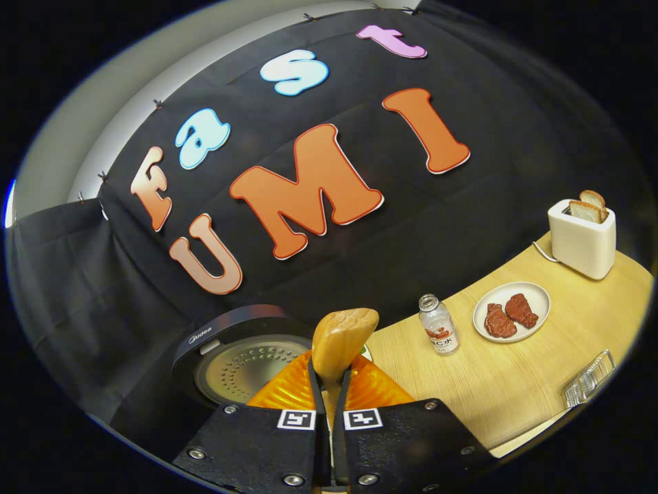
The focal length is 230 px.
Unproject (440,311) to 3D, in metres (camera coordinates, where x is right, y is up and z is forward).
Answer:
(0.224, -0.146, 0.382)

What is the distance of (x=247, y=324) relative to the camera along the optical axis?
0.662ft

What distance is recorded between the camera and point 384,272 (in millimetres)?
647

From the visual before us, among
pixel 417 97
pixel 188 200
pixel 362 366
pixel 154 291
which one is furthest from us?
pixel 154 291

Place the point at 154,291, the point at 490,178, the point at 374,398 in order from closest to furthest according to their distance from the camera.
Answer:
the point at 374,398 < the point at 490,178 < the point at 154,291

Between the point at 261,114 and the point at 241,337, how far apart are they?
2.166ft

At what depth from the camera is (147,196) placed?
0.656 meters

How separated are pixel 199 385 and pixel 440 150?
30.40 inches

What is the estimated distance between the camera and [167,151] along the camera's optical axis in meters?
0.589

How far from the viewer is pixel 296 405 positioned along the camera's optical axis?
0.235 feet

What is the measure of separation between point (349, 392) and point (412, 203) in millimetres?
578

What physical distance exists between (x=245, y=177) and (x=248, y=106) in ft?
0.901

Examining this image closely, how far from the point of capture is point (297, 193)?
59.4cm

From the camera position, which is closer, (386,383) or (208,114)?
(386,383)

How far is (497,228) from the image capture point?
551mm

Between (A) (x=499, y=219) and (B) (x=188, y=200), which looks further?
(B) (x=188, y=200)

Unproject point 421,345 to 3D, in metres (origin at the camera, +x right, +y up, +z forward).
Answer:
(0.256, -0.306, 0.510)

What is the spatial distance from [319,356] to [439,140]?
65.4 centimetres

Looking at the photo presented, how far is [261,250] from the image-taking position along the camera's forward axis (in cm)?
67.0

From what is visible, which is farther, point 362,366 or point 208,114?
point 208,114

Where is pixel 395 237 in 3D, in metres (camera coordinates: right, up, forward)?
(0.190, 0.033, 0.608)

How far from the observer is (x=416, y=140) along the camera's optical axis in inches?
20.06

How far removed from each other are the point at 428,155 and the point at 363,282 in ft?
1.550
